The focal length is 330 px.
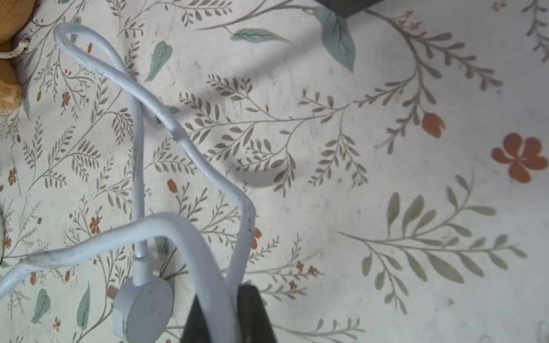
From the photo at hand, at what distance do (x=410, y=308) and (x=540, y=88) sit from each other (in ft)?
0.327

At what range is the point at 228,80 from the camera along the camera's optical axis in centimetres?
20.1

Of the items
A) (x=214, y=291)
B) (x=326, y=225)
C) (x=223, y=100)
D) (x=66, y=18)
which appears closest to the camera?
(x=214, y=291)

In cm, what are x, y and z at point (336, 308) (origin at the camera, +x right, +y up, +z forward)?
(2.8, -6.0, 17.6)

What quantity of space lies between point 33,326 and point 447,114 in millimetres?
352

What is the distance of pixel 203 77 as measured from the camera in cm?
20.9

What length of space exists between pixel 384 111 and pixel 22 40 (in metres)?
0.377

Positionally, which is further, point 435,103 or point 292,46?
point 292,46

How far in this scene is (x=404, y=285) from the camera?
0.163 m

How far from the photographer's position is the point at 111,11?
0.249 meters

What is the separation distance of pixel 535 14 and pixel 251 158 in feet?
0.462

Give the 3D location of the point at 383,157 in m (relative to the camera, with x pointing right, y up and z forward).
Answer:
(0.050, 0.008, 0.165)

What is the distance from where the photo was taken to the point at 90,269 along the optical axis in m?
0.253

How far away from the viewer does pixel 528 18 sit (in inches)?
5.59

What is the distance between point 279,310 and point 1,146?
1.127 feet

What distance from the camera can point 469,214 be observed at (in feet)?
0.501

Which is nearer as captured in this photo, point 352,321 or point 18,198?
point 352,321

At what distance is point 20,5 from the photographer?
0.885ft

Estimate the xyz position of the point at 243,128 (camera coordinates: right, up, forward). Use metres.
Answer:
(-0.019, 0.026, 0.196)

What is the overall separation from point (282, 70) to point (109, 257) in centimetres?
18.4

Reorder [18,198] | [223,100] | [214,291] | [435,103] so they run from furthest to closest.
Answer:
1. [18,198]
2. [223,100]
3. [435,103]
4. [214,291]

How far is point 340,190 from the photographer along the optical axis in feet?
0.570

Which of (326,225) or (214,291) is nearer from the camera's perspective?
(214,291)
